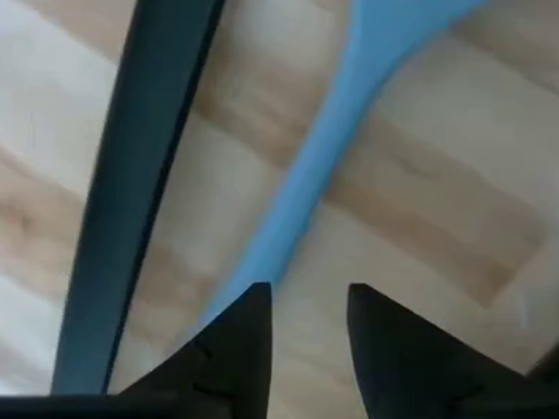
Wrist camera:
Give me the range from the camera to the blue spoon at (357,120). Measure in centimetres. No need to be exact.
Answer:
14 centimetres
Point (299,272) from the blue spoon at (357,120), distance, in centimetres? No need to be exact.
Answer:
5 centimetres
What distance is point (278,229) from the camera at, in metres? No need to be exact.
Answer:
0.15 metres
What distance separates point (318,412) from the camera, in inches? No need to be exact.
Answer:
7 inches
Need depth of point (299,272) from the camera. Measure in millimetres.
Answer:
157 millimetres
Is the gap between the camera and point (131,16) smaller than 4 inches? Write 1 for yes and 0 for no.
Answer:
0
